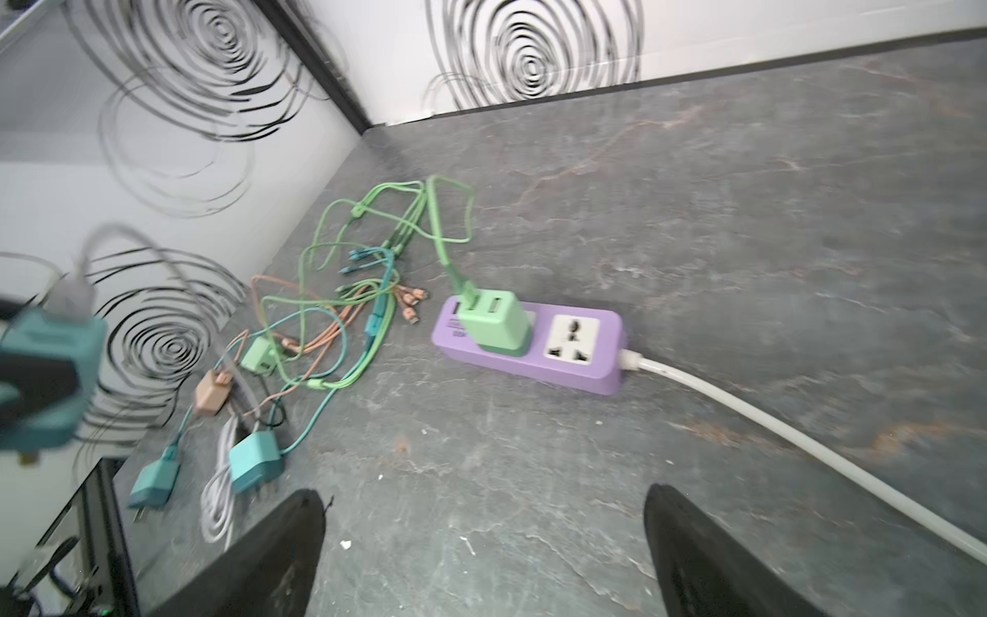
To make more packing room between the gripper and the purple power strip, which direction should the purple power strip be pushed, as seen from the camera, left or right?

right

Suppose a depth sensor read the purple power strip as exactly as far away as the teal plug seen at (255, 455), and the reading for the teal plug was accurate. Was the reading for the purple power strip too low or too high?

too high

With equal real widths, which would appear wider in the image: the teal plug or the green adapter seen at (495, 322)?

the green adapter

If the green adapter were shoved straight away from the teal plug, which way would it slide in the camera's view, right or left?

right

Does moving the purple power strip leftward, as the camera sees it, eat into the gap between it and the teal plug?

yes

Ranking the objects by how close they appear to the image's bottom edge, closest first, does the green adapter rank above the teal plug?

no

